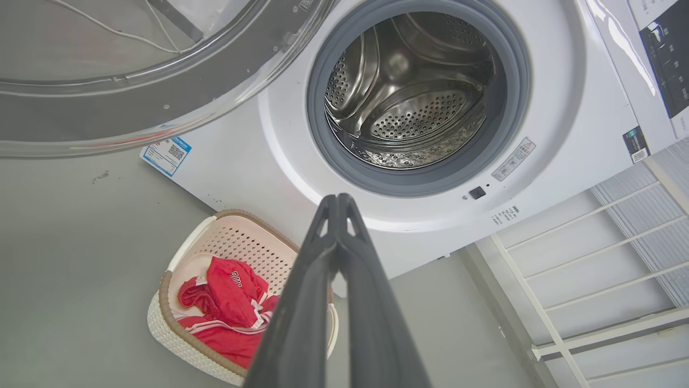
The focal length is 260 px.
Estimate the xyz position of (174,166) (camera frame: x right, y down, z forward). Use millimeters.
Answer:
(-352, -43, 552)

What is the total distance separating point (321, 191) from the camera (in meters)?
0.547

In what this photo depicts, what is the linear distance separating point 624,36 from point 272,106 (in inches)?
20.00

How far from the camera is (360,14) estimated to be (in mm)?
362

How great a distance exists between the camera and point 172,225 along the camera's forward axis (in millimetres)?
554

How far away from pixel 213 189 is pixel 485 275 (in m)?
1.856

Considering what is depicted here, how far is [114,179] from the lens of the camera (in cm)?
52.3

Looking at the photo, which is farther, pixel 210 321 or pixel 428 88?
pixel 428 88

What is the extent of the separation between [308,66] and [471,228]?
0.428 meters

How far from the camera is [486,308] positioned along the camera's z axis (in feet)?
4.982

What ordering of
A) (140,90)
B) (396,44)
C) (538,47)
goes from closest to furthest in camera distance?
1. (140,90)
2. (538,47)
3. (396,44)

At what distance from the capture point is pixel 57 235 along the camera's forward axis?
415mm

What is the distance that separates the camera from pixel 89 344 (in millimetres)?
376

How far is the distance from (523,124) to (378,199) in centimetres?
27.8

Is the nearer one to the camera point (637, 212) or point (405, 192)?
point (405, 192)

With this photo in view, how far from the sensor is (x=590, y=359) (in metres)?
1.496

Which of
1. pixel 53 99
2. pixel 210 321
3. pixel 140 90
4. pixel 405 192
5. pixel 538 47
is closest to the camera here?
pixel 53 99

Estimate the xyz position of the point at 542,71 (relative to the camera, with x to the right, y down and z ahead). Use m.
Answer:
(0.285, -0.164, 0.364)

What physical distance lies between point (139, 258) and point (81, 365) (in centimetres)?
17.6

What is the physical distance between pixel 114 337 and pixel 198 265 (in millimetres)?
160

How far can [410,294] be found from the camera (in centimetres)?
104.4

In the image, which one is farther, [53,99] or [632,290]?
[632,290]

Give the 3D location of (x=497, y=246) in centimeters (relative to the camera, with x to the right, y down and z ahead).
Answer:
(107.9, 40.7, 182.1)
